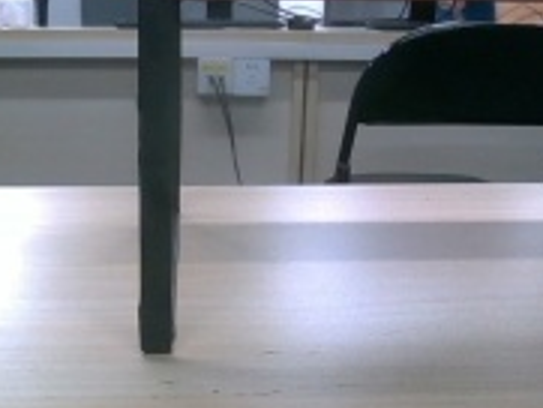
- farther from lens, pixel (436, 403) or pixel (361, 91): Pixel (361, 91).
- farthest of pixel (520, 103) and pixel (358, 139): Pixel (358, 139).
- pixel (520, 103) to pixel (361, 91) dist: 0.272 meters.
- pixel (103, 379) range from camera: 0.264 meters.
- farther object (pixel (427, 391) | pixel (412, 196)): Pixel (412, 196).
